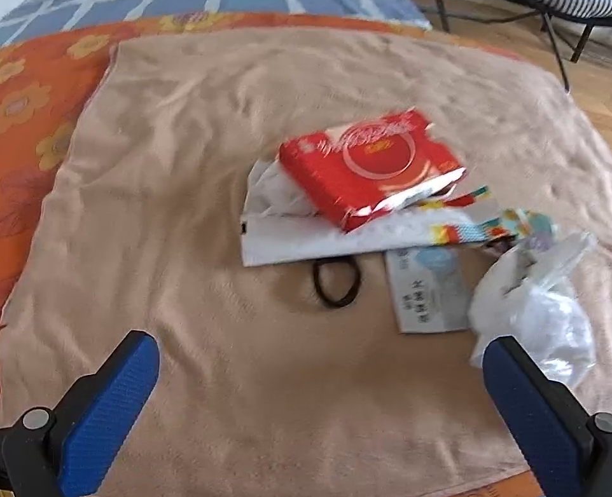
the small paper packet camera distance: 25.8 cm
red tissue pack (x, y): (369, 165)
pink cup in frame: nope
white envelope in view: yep
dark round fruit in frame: nope
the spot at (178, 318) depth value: 23.5 cm
